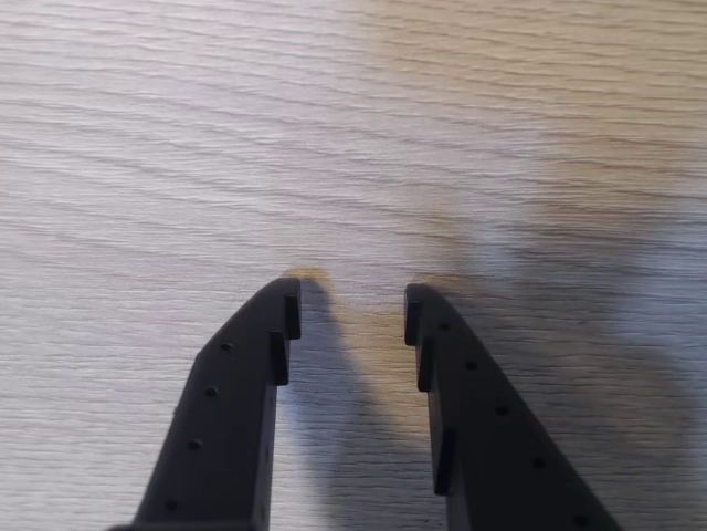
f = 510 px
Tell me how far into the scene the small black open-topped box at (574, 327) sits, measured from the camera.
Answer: I don't see a small black open-topped box.
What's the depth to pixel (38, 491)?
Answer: Its depth is about 135 mm.
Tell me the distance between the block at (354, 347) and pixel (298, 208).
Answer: This photo doesn't show any block.
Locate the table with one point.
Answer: (167, 134)
